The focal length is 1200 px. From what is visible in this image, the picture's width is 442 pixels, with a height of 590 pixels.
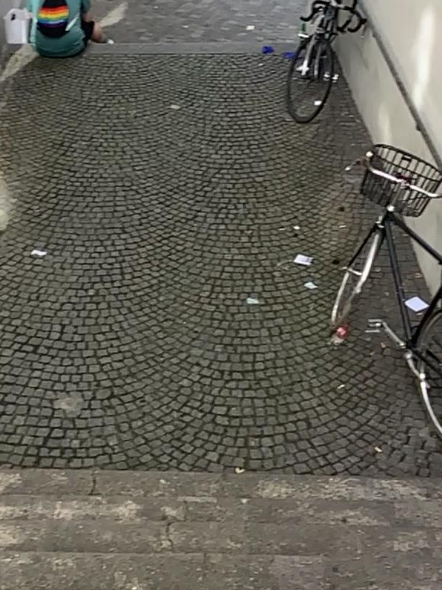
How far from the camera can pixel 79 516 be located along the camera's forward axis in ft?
15.3

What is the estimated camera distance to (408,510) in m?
4.82

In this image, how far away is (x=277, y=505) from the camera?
16.0 feet

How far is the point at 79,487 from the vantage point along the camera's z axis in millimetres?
4985

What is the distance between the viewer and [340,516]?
15.6 ft

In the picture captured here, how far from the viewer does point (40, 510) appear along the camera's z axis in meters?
4.72
